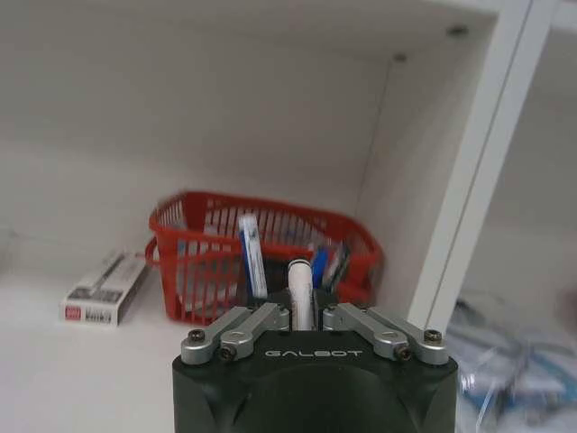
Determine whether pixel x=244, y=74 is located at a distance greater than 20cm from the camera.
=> Yes
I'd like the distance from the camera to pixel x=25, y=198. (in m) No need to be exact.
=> 0.50m
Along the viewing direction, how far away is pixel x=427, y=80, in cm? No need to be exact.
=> 34cm
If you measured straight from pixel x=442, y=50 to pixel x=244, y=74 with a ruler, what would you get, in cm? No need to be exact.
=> 25cm
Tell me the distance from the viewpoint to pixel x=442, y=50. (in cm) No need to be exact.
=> 32cm
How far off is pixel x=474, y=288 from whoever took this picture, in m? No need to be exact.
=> 0.57m
